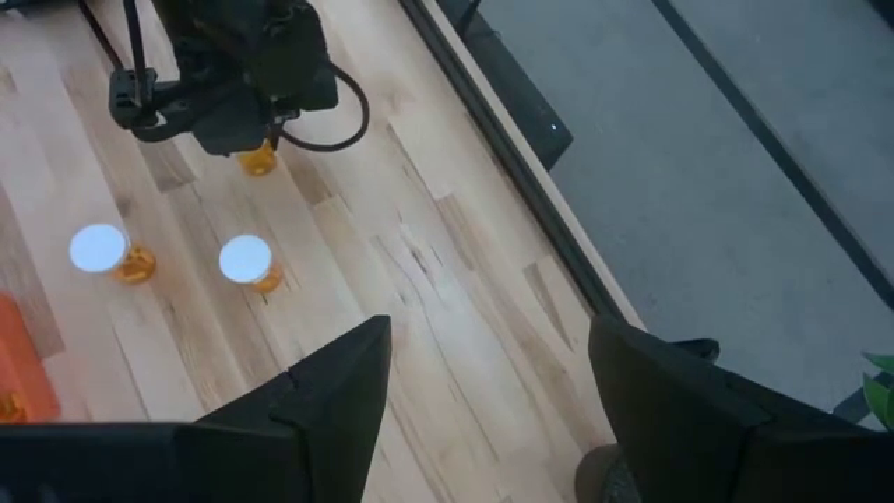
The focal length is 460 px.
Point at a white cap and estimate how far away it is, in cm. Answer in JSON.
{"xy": [246, 256], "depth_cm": 41.2}
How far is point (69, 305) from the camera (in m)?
0.44
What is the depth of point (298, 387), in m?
0.07
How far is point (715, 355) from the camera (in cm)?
47.3
